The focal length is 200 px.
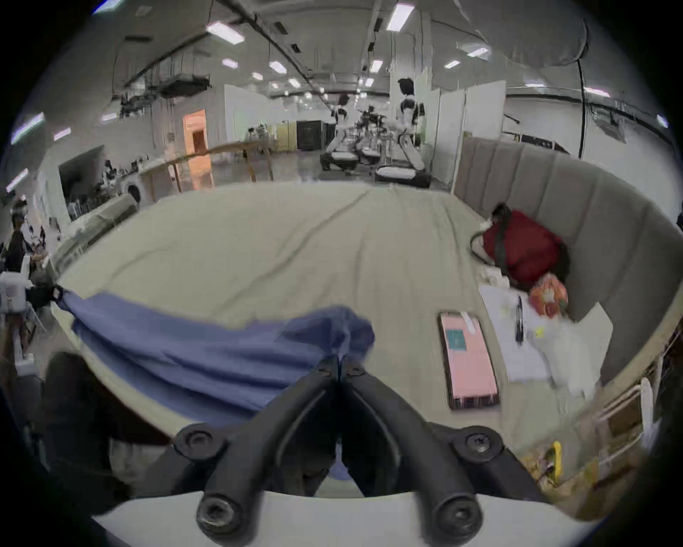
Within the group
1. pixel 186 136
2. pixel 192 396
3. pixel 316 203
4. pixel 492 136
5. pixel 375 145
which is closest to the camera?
pixel 192 396

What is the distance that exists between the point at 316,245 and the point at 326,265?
3.32 inches

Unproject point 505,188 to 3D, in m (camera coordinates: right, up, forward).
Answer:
(0.591, 0.307, 0.525)

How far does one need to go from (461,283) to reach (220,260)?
1.743ft

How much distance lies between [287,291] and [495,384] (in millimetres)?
358

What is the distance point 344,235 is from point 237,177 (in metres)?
4.863

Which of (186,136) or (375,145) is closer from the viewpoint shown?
(375,145)

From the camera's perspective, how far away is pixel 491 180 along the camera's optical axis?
1.984 ft

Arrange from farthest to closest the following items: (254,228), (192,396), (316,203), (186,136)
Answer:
(186,136) > (316,203) > (254,228) > (192,396)

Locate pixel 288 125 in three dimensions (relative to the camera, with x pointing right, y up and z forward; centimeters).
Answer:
(-204.0, 571.7, 624.0)

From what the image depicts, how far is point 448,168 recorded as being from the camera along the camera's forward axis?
9.288 feet

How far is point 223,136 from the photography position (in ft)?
16.457

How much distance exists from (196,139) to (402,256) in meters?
8.592

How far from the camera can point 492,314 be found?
0.969ft

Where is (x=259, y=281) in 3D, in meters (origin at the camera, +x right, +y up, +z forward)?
(-0.153, -0.015, 0.357)

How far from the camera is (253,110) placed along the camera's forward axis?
5701 mm

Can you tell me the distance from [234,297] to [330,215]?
0.395 metres

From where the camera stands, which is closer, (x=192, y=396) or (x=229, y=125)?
(x=192, y=396)

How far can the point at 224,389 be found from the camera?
0.186m

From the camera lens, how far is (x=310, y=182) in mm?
989

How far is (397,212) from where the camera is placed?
25.88 inches

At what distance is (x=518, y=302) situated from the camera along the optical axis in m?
0.311

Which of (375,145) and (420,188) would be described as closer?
(420,188)
